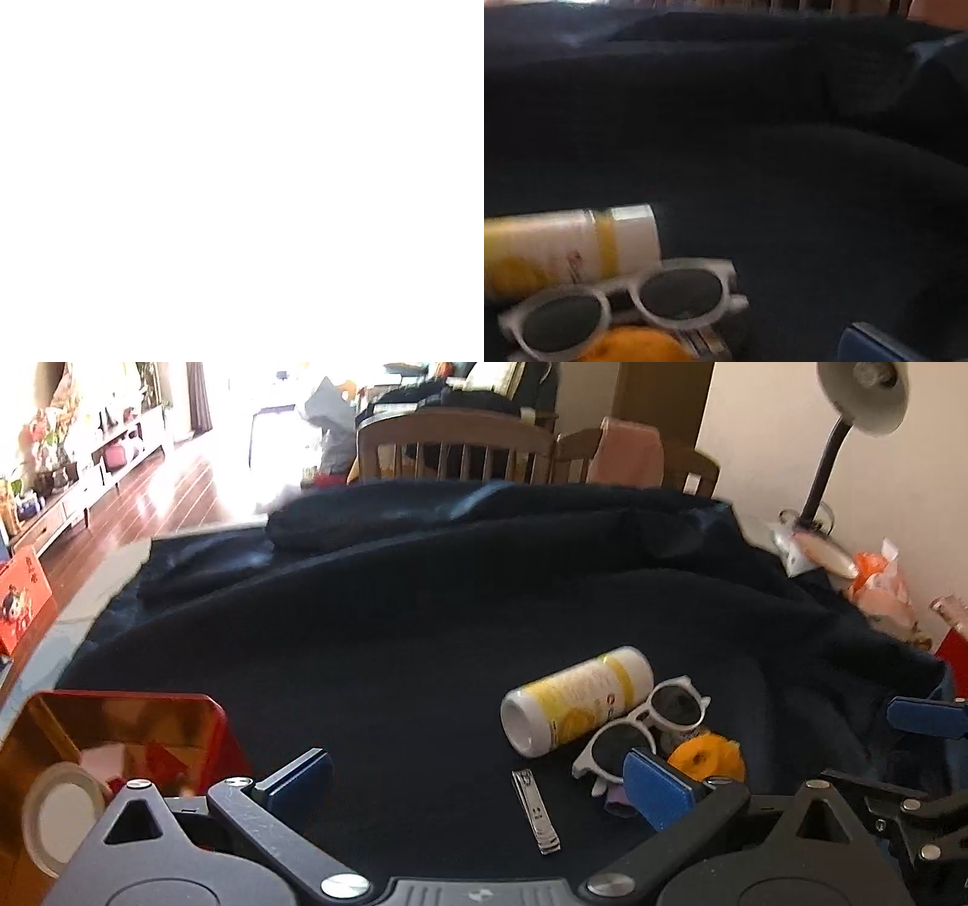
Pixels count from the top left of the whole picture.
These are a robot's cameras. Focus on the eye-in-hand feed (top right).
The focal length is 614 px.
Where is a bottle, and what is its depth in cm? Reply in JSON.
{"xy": [559, 249], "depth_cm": 31.7}
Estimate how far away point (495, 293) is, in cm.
31.5
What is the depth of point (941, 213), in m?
0.35
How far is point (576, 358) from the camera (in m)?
0.28
